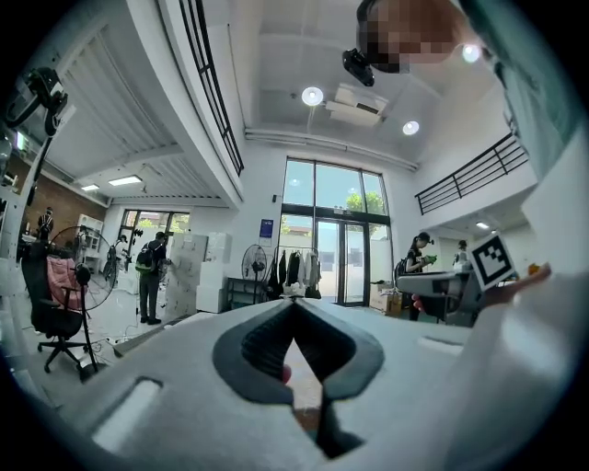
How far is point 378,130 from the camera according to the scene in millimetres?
3804

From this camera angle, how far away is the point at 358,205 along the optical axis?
4039 millimetres

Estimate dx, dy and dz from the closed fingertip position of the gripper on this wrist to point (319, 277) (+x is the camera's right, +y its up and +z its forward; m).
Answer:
(0.575, -0.964, 2.927)

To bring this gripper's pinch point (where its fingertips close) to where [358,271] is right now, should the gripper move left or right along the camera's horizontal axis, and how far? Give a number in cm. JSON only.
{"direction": "right", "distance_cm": 178.6}

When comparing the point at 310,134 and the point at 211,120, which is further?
the point at 310,134

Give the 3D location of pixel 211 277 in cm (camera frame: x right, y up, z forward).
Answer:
(-164.2, -88.8, 244.3)

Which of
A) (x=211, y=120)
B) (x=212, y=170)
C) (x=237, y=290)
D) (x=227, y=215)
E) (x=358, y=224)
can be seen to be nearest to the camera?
(x=211, y=120)

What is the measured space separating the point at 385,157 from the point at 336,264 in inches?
155.29

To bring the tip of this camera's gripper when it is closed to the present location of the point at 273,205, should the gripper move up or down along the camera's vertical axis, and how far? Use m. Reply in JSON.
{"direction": "up", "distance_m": 0.740}

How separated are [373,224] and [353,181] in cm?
155.5

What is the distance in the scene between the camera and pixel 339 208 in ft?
12.62

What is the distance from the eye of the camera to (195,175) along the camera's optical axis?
2252 millimetres

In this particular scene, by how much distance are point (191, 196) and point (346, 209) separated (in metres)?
4.31

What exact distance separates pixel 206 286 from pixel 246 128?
4.28m

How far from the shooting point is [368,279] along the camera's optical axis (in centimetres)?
351.4

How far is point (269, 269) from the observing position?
3.08 meters

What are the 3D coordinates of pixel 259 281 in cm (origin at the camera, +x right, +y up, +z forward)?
(-74.6, -105.3, 281.4)

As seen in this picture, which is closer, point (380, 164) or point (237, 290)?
point (237, 290)

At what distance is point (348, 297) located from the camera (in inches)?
134.31

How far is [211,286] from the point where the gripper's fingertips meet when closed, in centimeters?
299.9

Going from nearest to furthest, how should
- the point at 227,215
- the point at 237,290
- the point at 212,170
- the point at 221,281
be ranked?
1. the point at 212,170
2. the point at 221,281
3. the point at 237,290
4. the point at 227,215

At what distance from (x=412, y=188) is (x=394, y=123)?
2.42 metres

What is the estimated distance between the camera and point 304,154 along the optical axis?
396.7 cm

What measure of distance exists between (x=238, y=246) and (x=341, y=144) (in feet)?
13.66

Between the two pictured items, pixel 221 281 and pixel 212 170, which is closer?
pixel 212 170

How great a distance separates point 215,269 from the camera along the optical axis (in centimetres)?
248.9

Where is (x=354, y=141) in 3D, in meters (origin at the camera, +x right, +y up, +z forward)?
(2.103, 3.182, 4.077)
